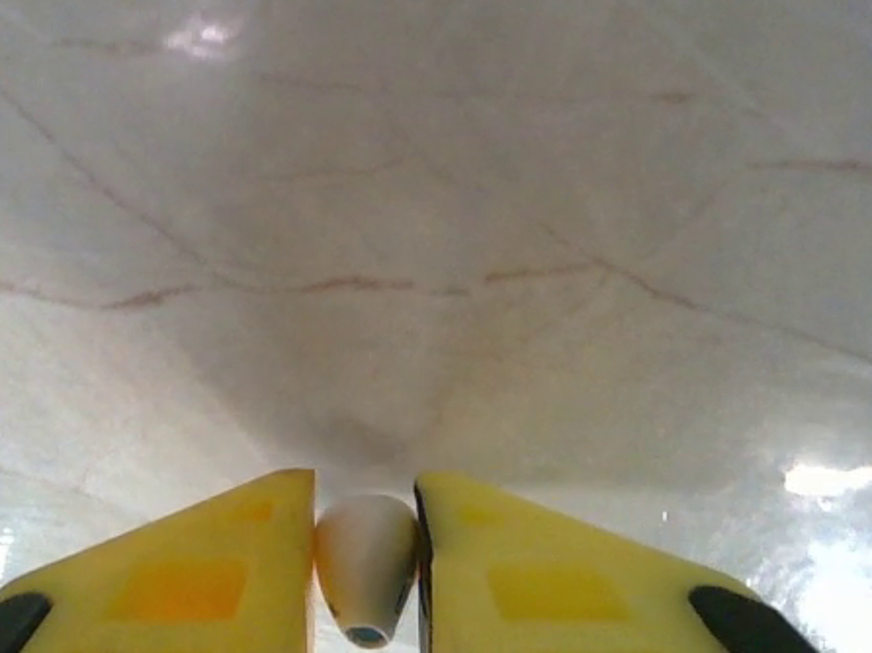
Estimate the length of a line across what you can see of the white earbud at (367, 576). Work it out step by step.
Real span ~ 1.7 cm
Endpoints: (367, 495), (367, 648)
Apparent span = 648 - 495 = 153 px
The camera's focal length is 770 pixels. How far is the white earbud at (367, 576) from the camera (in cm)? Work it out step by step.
Depth = focal length * real span / apparent span = 770 * 1.7 / 153 = 8.6 cm
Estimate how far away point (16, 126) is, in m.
0.07
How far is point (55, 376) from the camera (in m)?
0.10
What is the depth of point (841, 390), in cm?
7.1
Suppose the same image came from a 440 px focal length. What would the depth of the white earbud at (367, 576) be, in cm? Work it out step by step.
Depth = focal length * real span / apparent span = 440 * 1.7 / 153 = 4.9 cm
